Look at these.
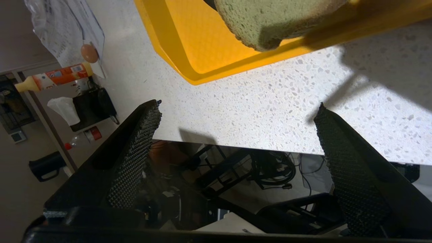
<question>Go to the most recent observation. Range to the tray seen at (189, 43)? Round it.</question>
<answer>The depth of the tray seen at (189, 43) is 30 centimeters.</answer>
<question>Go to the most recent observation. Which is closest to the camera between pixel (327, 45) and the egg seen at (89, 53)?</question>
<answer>Out of pixel (327, 45) and the egg seen at (89, 53), closest to the camera is pixel (327, 45).</answer>
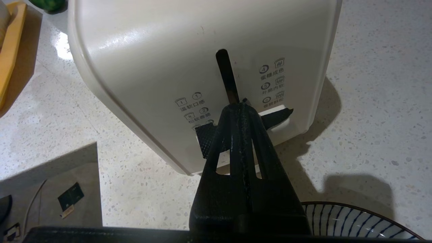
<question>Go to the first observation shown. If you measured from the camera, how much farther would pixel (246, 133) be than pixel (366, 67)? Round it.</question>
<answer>Compared with pixel (366, 67), pixel (246, 133) is farther from the lens by 13 centimeters.</answer>
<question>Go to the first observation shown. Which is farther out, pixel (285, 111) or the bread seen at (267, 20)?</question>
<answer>For pixel (285, 111) versus the bread seen at (267, 20), the deeper object is pixel (285, 111).</answer>
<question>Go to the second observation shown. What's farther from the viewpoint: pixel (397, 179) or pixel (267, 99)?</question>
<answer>Out of pixel (397, 179) and pixel (267, 99), the one further from the camera is pixel (397, 179).</answer>
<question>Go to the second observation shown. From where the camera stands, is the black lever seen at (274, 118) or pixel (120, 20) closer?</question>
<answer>Looking at the black lever seen at (274, 118) and pixel (120, 20), what sits nearer the lens is pixel (120, 20).</answer>
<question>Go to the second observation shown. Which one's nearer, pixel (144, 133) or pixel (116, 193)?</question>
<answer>Pixel (144, 133) and pixel (116, 193) differ in depth, and the closer of them is pixel (144, 133).</answer>
